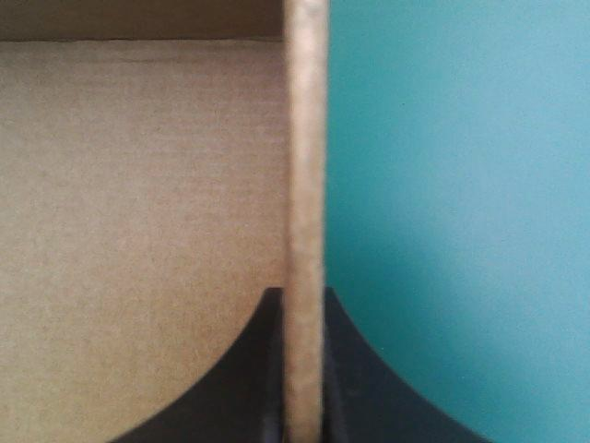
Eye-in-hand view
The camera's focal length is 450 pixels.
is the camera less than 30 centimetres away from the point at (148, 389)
Yes.
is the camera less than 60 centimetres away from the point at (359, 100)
Yes.
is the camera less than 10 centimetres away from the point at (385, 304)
No.
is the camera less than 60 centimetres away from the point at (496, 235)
Yes.
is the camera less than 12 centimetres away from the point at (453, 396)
No.
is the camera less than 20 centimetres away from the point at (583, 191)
No.
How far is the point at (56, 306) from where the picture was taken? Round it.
The point at (56, 306) sits 16 centimetres from the camera.
